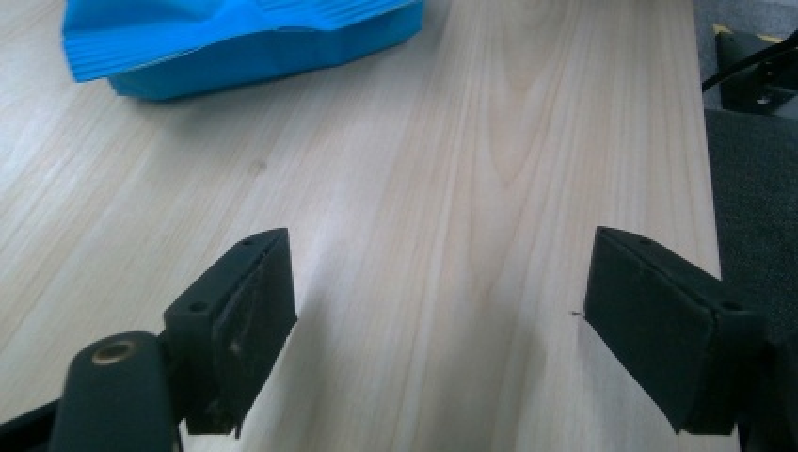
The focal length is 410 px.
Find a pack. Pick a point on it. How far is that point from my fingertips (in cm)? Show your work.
Where the fingertips would meet: at (434, 253), depth ~ 11.4 cm
Pack: at (234, 44), depth ~ 13.2 cm
Forward = object depth - fingertip depth = 13.2 - 11.4 = 1.8 cm
Right of the fingertips ~ -6.4 cm
Down from the fingertips ~ -6.7 cm
Total distance = sqrt(forward**2 + right**2 + down**2) = sqrt(1.8**2 + (-6.4)**2 + (-6.7)**2) = 9.4 cm
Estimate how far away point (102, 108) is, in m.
0.14
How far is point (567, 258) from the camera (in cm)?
12.7
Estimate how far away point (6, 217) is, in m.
0.12
